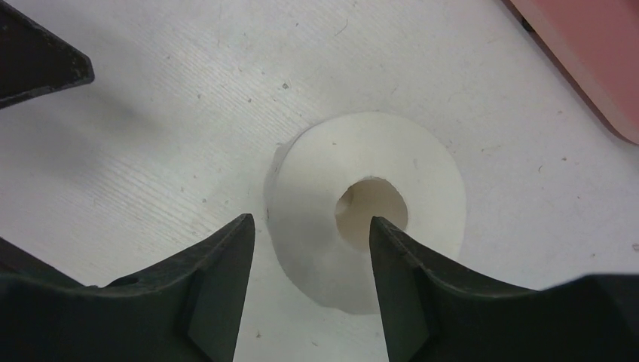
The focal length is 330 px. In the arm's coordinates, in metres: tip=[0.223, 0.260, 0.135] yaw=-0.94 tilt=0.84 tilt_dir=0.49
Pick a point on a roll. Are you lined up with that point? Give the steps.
Roll: at (365, 167)
Where the gripper would land if lowered straight down: (306, 215)
Gap right in the picture ≈ 0.031 m
Gap up in the picture ≈ 0.023 m
Picture right, in the arm's axes = (cos(yaw), sin(yaw)) = (cos(-0.94), sin(-0.94)) = (0.590, -0.808)
Picture up, in the arm's axes = (-sin(yaw), cos(yaw)) = (0.808, 0.590)
Move = gap right × picture right + gap up × picture up = 0.031 × (0.590, -0.808) + 0.023 × (0.808, 0.590) = (0.037, -0.011) m
Goal = tip + move = (0.223, 0.260) + (0.037, -0.011) = (0.260, 0.249) m
Distance to move = √(0.037² + (-0.011)²) = 0.039 m
Lined up (within 0.02 m)? 0.039 ≥ 0.02, so no
